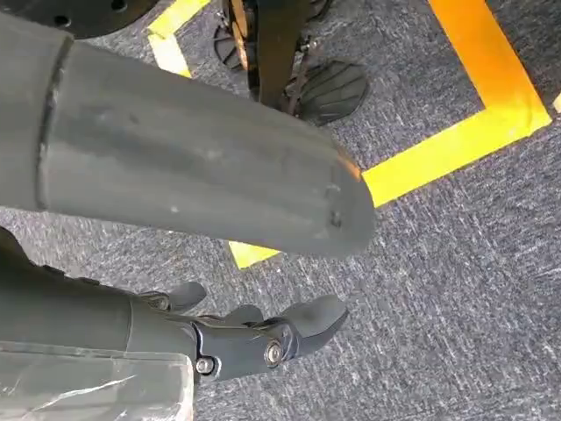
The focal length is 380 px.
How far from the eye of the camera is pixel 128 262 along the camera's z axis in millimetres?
769

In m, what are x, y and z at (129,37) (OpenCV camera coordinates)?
(-0.327, -0.375, 0.793)

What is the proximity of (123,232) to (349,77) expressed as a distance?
540 mm

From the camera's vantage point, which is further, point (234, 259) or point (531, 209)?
point (234, 259)

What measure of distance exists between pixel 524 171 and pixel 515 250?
0.105 meters

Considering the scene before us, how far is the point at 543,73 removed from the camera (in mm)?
525

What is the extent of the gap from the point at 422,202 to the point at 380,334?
206 mm

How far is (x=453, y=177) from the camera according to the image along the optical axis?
55.7 centimetres

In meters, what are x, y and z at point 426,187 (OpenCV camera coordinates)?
(0.210, -0.034, 0.570)

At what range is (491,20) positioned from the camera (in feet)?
1.800

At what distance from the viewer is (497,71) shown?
0.543m

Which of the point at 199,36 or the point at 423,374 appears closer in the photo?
the point at 423,374

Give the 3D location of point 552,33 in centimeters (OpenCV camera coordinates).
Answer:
(35.1, -22.9, 52.3)

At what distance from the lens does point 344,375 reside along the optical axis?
1.955 ft

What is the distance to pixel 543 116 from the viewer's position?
1.716 ft

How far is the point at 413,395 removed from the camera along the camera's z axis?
1.835 feet

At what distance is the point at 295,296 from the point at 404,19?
0.462 meters

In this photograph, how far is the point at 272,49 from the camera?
39.5cm

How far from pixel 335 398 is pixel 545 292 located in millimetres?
327

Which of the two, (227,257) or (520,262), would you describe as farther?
(227,257)

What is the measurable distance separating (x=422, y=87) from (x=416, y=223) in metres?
0.200
